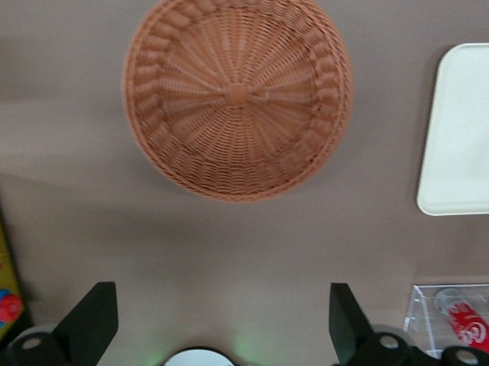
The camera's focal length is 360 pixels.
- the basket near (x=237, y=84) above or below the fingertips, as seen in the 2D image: Above
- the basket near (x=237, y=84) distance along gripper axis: 0.359 metres
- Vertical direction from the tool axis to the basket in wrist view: Up
